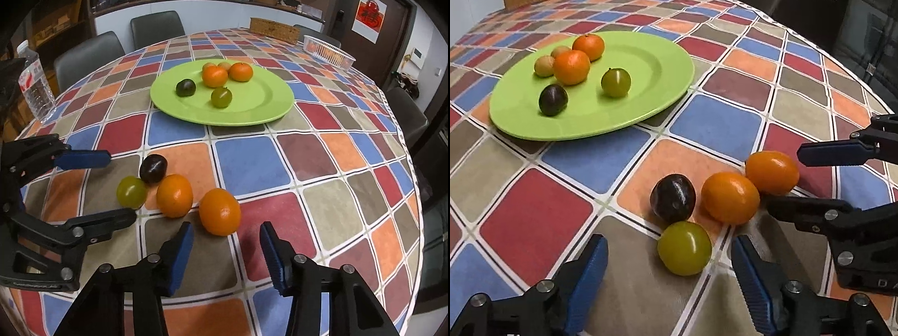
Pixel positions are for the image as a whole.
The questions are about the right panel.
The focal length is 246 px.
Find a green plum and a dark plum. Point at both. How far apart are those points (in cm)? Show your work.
Green plum: at (685, 248), depth ≈ 11.9 cm
Dark plum: at (673, 195), depth ≈ 13.4 cm
Offset in the image plane ≈ 2.6 cm
Depth offset = 13.4 − 11.9 = 1.5 cm
Straight-line distance = √(offset in the image plane² + depth offset²) = √(2.6² + 1.5²) = 3.0 cm
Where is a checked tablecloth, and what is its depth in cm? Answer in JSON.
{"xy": [532, 213], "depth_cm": 14.9}
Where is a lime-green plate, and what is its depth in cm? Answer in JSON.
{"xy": [656, 93], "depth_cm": 20.9}
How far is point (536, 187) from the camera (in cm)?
16.1
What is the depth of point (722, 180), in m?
0.141
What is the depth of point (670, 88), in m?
0.210
